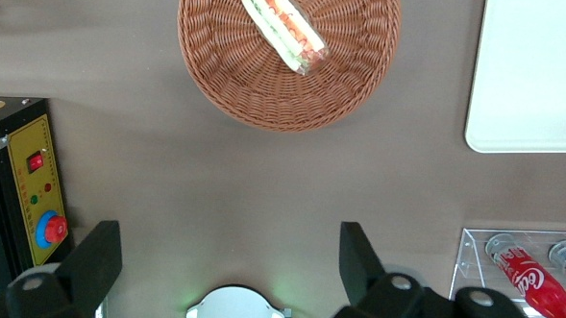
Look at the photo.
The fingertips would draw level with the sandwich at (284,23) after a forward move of 31.0cm.
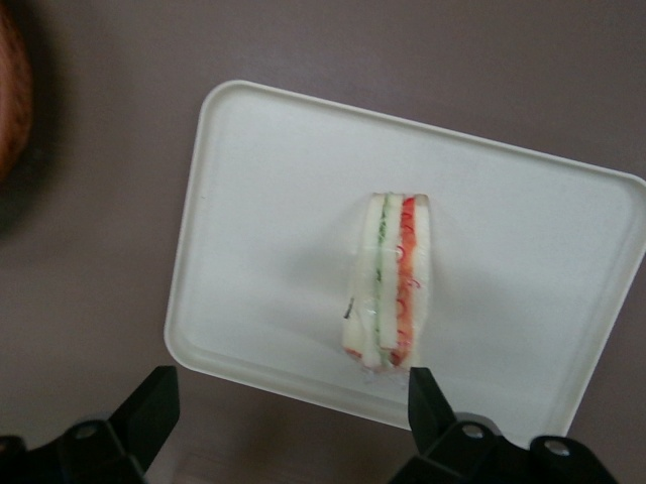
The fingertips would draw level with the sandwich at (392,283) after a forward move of 11.5cm.
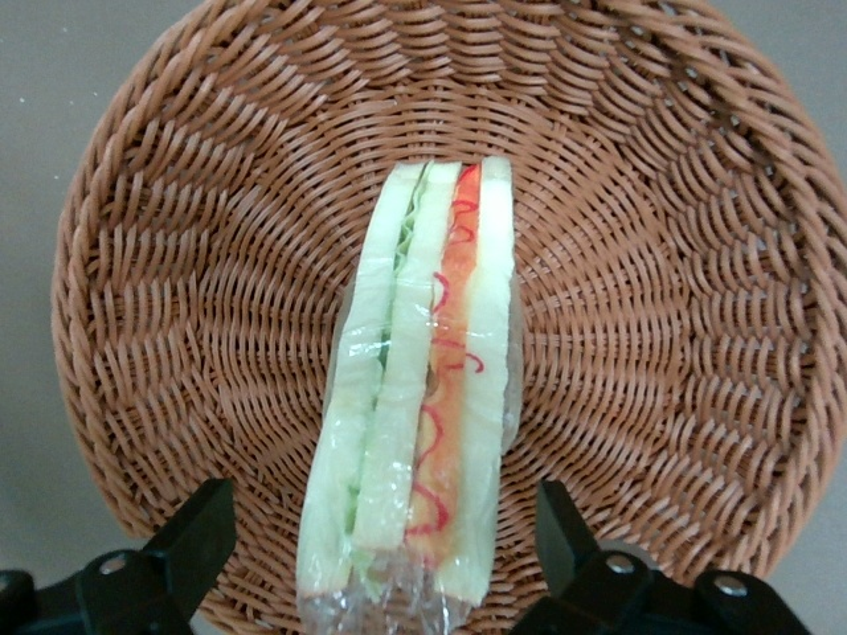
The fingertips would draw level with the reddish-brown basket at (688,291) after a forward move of 6.1cm.
